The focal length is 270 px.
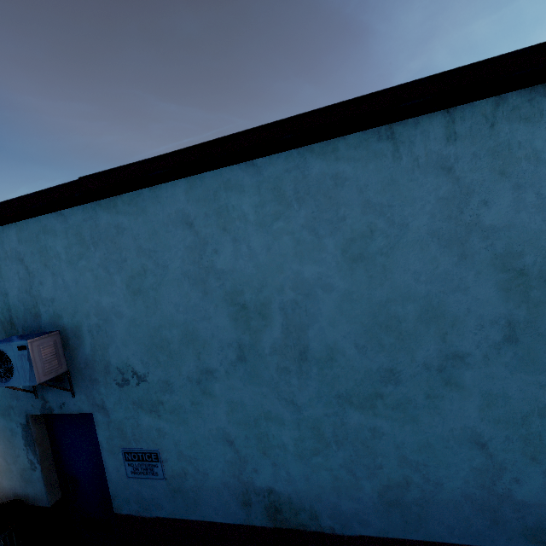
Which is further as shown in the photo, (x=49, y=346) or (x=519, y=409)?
(x=49, y=346)

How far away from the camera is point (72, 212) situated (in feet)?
10.8

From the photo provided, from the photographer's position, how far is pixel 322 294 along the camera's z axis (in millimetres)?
2701

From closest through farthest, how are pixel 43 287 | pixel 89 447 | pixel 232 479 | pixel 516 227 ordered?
1. pixel 516 227
2. pixel 232 479
3. pixel 43 287
4. pixel 89 447

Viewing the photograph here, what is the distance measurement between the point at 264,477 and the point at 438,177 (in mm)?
3546

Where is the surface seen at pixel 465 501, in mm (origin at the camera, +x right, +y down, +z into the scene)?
(1822, 2162, 2586)

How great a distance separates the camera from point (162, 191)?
2.99 meters

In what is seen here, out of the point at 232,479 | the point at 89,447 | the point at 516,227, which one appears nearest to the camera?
the point at 516,227

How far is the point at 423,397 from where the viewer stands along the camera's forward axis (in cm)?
258

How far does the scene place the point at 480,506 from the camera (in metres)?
2.56

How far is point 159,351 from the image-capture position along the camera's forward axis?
3223 millimetres

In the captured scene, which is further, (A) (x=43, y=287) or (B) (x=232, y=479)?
(A) (x=43, y=287)

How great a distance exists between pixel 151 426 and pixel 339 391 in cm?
236

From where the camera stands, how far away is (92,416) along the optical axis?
379 centimetres

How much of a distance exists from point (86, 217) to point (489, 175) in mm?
4153

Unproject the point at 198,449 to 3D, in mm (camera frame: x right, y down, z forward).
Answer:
(-884, 2087, 3234)

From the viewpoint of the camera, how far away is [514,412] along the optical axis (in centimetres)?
241

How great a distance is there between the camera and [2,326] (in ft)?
12.4

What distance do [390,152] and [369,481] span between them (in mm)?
3222

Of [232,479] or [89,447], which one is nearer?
[232,479]

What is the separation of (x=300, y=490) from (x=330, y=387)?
1248 mm

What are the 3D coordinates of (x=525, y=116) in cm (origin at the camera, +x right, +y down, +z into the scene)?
(201, -125, 217)

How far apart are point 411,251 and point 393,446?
1922mm
